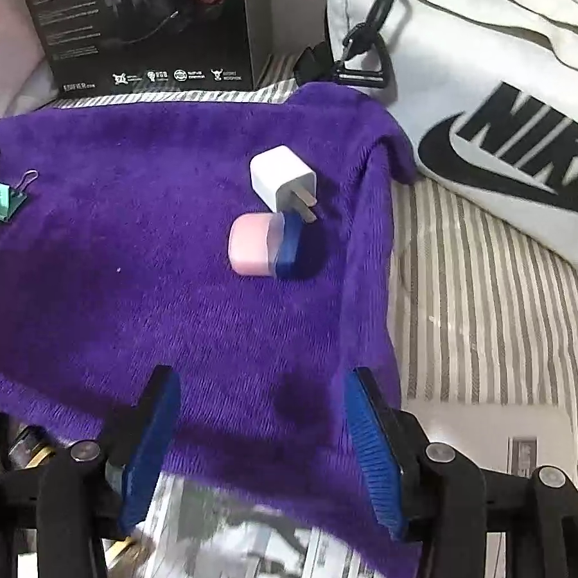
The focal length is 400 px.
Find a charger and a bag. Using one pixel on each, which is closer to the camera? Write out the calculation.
Charger: at (284, 181), depth ~ 20.0 cm
Bag: at (566, 85), depth ~ 12.8 cm
Depths: 12.8 < 20.0
Answer: bag
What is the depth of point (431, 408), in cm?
15.4
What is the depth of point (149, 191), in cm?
24.4
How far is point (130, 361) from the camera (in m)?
0.177
